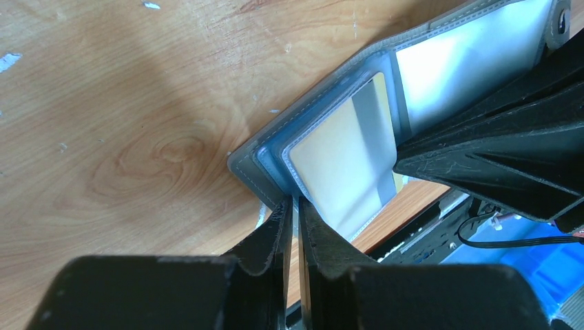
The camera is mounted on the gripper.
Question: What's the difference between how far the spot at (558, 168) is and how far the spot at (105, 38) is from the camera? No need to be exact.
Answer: About 57 mm

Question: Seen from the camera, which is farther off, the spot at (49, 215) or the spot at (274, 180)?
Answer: The spot at (274, 180)

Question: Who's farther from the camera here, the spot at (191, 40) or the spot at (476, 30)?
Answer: The spot at (476, 30)

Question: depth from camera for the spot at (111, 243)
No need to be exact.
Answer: About 114 mm

